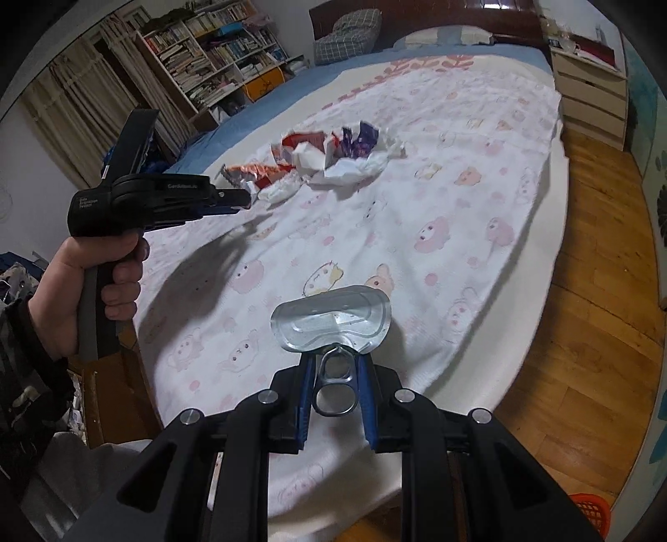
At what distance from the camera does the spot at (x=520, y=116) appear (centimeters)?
22.9 cm or so.

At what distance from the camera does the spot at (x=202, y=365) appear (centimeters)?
17.0 cm or so.

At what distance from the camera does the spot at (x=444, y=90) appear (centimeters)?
38.3 cm or so.

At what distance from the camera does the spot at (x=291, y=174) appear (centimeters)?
30.4 cm or so.

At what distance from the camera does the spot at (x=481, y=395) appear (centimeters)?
13.0 cm or so.

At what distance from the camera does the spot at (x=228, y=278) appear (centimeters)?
21.7 cm or so.

